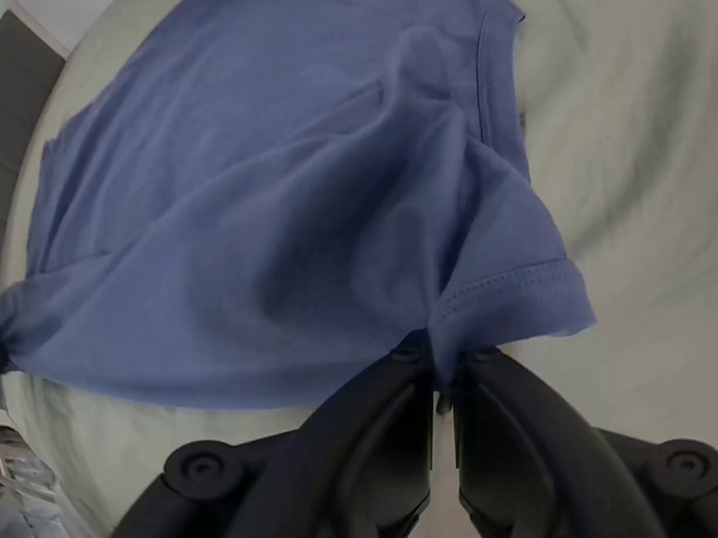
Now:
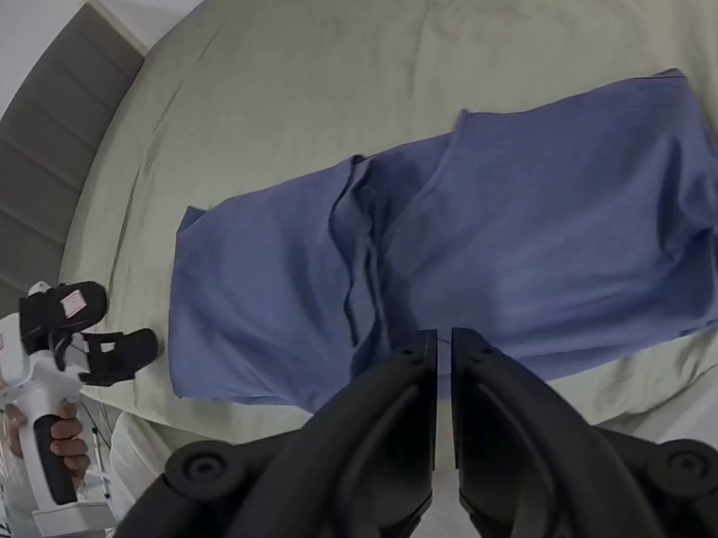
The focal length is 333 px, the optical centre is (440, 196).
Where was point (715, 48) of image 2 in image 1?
[691, 115]
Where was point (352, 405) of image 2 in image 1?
on the gripper
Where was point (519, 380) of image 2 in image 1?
on the gripper
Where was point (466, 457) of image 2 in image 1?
on the gripper
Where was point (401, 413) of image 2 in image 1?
on the gripper
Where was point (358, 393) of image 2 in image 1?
on the gripper
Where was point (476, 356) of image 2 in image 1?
on the gripper
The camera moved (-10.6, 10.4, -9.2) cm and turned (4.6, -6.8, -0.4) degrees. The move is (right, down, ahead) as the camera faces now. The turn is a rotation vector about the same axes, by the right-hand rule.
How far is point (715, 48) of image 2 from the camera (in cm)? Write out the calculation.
Match in image 1: (691, 115)
Lens distortion: too large to triangulate
Depth by eye ≈ 21.5 cm
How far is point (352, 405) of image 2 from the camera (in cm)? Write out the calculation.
Match in image 1: it moves with the camera, so can't triangulate
Depth by eye ≈ 6.5 cm
